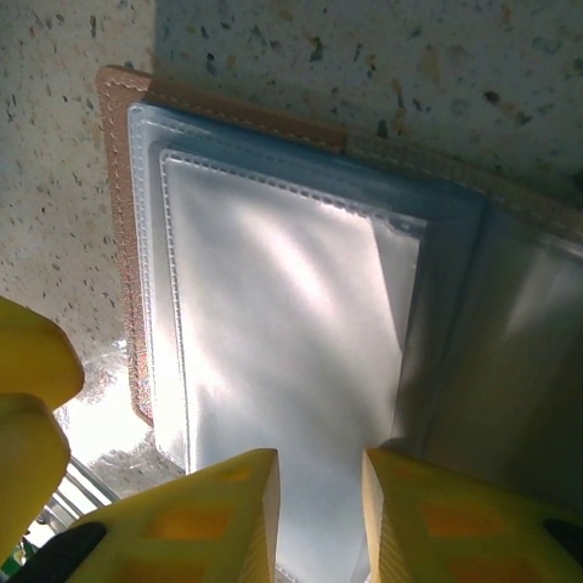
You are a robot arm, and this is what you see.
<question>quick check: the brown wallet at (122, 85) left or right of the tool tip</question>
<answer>That's left.</answer>
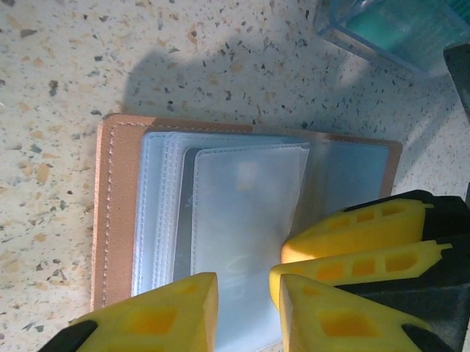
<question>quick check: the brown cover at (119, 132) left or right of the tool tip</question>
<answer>That's left.</answer>
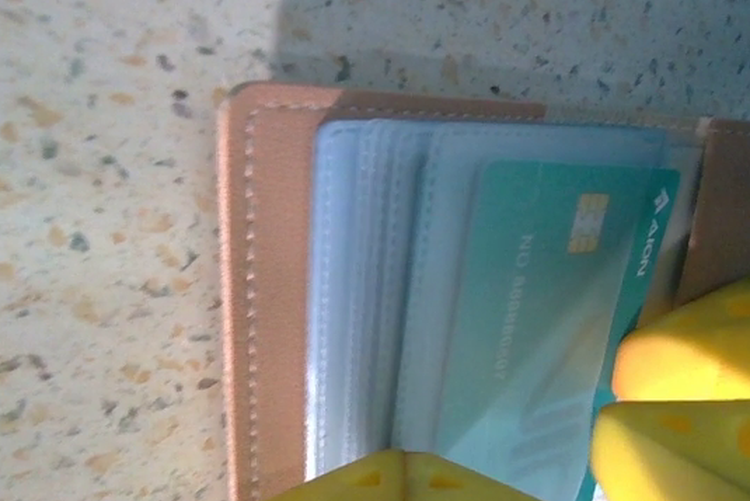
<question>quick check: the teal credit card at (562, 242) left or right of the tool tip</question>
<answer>That's right.</answer>
